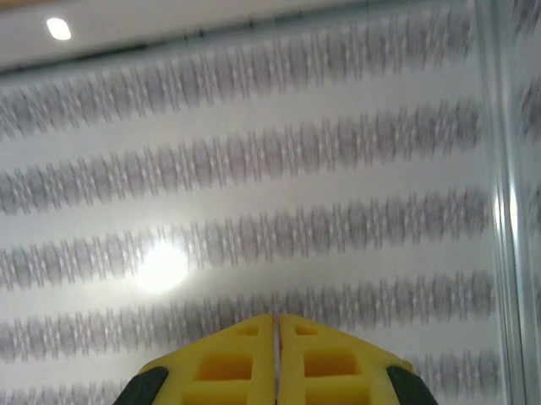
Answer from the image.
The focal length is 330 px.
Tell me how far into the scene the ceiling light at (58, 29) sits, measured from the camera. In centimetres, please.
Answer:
231.2 centimetres
